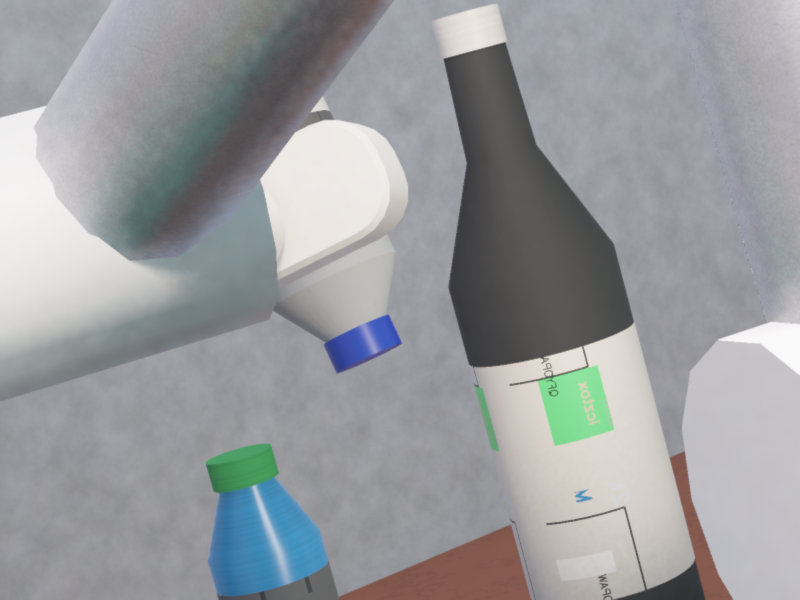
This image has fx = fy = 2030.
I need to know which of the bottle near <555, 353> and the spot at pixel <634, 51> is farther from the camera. spot at pixel <634, 51>
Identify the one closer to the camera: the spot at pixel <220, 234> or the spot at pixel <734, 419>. spot at pixel <734, 419>
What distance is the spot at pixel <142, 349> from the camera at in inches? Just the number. 23.9
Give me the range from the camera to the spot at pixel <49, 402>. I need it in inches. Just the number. 137.8
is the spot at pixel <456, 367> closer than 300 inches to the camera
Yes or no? yes
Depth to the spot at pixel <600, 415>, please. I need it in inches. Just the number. 34.4
